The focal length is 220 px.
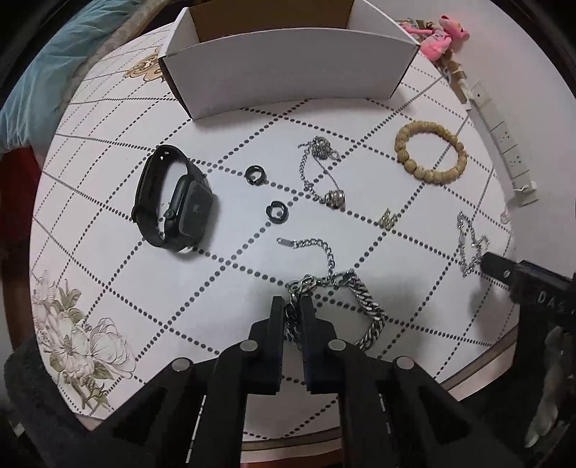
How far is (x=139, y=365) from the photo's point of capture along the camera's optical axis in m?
0.12

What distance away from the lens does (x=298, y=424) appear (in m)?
0.12

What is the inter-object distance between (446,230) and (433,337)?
0.08 m

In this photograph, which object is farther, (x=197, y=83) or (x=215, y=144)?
(x=215, y=144)

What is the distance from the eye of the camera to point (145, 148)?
144 millimetres

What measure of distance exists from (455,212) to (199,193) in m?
0.19

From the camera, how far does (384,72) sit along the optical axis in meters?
0.12

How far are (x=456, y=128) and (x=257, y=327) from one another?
0.846 ft

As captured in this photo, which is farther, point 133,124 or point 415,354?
point 133,124

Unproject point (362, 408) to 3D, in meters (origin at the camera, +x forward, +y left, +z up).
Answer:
(0.048, -0.021, -0.047)

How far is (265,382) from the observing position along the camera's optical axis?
0.07m

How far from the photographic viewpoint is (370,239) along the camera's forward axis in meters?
0.14

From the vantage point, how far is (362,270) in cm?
13.4

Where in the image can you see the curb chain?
(371, 310)

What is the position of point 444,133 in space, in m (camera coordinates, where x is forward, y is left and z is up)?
(0.151, -0.146, 0.105)

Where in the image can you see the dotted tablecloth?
(108, 151)

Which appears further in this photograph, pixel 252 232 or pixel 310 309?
pixel 252 232

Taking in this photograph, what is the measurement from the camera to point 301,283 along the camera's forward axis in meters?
0.13

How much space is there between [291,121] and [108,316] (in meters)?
0.21
